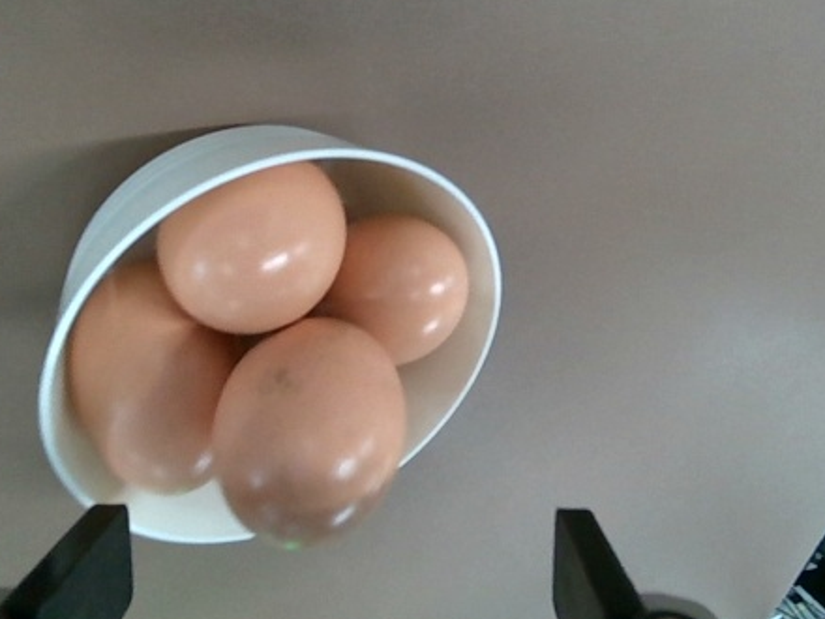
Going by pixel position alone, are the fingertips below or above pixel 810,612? The fingertips appear above pixel 810,612 in the photo.
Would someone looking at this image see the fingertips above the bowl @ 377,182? Nope.
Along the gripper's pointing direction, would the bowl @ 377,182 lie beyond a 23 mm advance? yep
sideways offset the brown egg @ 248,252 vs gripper For the brown egg @ 248,252: 0.020 m to the left.
